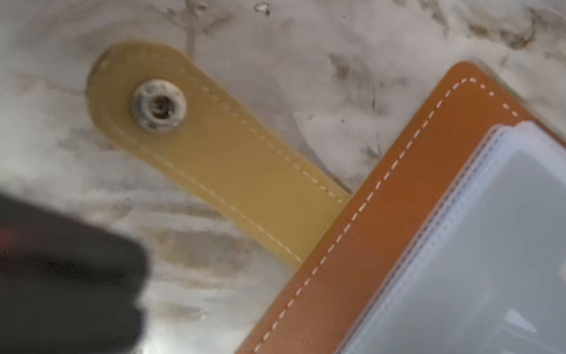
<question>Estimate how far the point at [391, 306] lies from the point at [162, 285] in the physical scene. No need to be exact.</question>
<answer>approximately 2 inches</answer>
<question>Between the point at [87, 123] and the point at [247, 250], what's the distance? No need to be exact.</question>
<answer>approximately 2 inches</answer>
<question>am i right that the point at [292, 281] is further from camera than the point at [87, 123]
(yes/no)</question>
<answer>no</answer>
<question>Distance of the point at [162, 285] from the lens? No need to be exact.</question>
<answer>approximately 5 inches</answer>
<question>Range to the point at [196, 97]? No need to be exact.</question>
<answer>approximately 5 inches</answer>
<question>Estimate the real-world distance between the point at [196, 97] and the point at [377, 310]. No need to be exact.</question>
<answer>approximately 3 inches</answer>
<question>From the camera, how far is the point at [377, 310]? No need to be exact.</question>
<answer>approximately 4 inches</answer>
